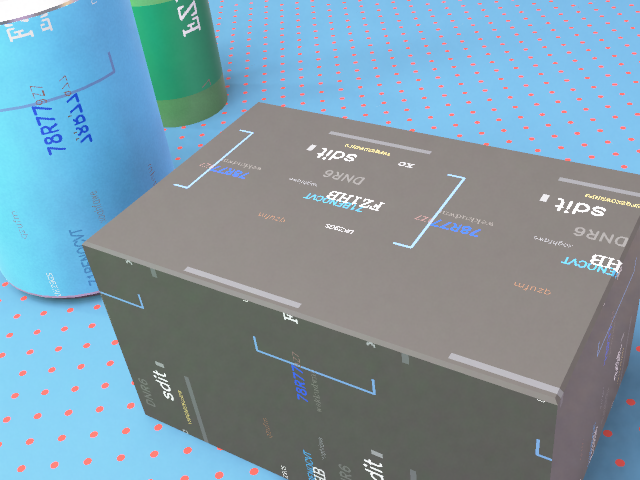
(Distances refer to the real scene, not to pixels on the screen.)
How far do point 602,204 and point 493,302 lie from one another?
0.144 feet

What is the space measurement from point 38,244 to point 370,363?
15.1 cm

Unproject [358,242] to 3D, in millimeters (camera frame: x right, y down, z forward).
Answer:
(9, 1, 188)

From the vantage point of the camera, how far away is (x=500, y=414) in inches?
6.05

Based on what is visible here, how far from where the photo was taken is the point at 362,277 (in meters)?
0.177

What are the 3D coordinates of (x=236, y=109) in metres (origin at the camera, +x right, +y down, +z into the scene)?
(-0.042, -0.065, 0.395)

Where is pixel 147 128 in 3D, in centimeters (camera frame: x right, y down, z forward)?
(-6.0, -3.9, 27.4)

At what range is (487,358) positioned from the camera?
15.4cm

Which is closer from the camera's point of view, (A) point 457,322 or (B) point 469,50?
(A) point 457,322

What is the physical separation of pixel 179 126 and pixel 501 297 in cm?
25.4

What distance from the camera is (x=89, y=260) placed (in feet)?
0.669

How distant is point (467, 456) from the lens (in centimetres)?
16.7

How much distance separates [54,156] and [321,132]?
0.087 metres

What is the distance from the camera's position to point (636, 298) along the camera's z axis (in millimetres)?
212

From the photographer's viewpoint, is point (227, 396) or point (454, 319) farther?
point (227, 396)

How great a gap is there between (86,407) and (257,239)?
95 millimetres

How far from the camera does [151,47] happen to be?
14.26 inches

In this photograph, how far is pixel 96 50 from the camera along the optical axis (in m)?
0.244

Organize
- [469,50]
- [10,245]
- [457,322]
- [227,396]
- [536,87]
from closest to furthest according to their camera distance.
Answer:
1. [457,322]
2. [227,396]
3. [10,245]
4. [536,87]
5. [469,50]

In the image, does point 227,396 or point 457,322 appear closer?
point 457,322

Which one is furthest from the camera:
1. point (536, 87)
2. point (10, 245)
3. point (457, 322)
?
point (536, 87)

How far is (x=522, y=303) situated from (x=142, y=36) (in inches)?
9.97

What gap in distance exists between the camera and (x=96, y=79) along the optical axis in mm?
247
